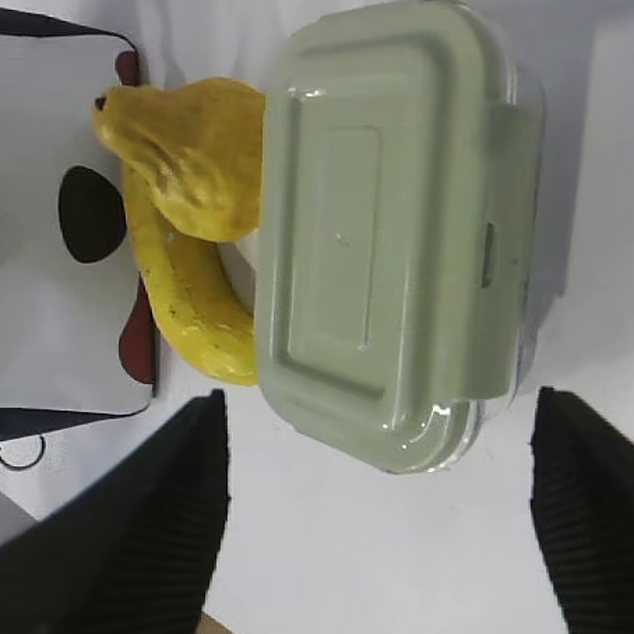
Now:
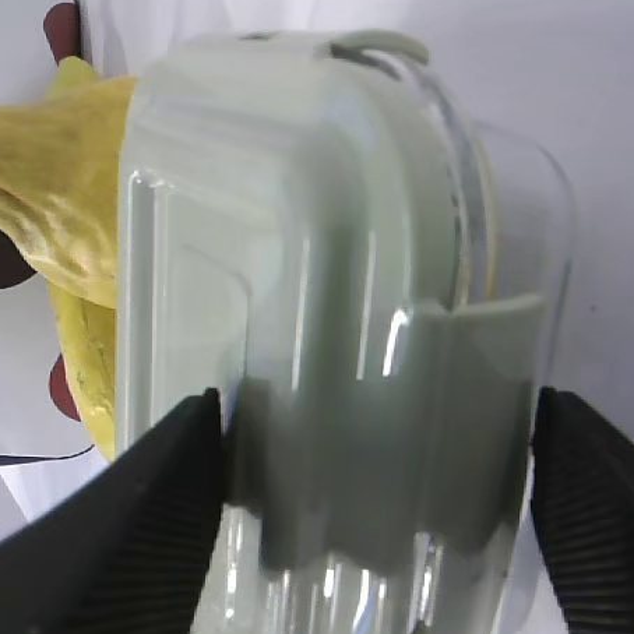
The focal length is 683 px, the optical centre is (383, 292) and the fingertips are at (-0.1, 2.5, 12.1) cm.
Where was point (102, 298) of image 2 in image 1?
[210, 228]
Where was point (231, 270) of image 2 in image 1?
[365, 126]
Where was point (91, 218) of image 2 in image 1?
[211, 163]
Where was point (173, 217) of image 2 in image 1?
[317, 114]
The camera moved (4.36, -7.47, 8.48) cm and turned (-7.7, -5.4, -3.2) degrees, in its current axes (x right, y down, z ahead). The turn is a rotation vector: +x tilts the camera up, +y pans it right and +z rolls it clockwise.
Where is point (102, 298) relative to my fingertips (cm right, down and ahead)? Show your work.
In image 1: (210, 228)
Lens distortion: small
With the camera's turn undone = (210, 228) rotated by (7.7, 5.4, 3.2) degrees = (280, 128)
Disparity in x = 280 − 102 = 178 px
Pixels from centre = 280 − 383 = -103 px
Depth = (focal length × move right − pixels from centre × move ahead) ÷ disparity = (683 × 4.36 − (-103) × 8.48) ÷ 178 = (2977.88 − (-873.44)) ÷ 178 = 3851.32 ÷ 178 = 21.6 cm
Right of the camera = (x − centre x) × depth ÷ focal length = (102 − 383) × 21.6 ÷ 683 = -8.9 cm
Down from the camera = (y − centre y) × depth ÷ focal length = (298 − 292) × 21.6 ÷ 683 = 0.2 cm
From the fingertips = (right, down, depth) − fingertips = (-8.9, 0.2, 21.6) − (-0.1, 2.5, 12.1) = (-8.8, -2.3, 9.5) cm
Would closing now pinch that exact spot? no
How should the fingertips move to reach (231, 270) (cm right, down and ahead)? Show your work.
In image 1: (365, 126)
Lens distortion: small
With the camera's turn undone = (365, 126) rotated by (7.7, 5.4, 3.2) degrees = (443, 25)
Disparity in y = 25 − 270 = -245 px
Pixels from centre = 25 − 292 = -267 px
Depth = (focal length × move down − pixels from centre × move ahead) ÷ disparity = (683 × (-7.47) − (-267) × 8.48) ÷ (-245) = (-5102.01 − (-2264.16)) ÷ (-245) = -2837.85 ÷ (-245) = 11.6 cm
Right of the camera = (x − centre x) × depth ÷ focal length = (231 − 383) × 11.6 ÷ 683 = -2.6 cm
Down from the camera = (y − centre y) × depth ÷ focal length = (270 − 292) × 11.6 ÷ 683 = -0.4 cm
From the fingertips = (right, down, depth) − fingertips = (-2.6, -0.4, 11.6) − (-0.1, 2.5, 12.1) = (-2.5, -2.9, -0.5) cm
Would closing now pinch that exact spot? no
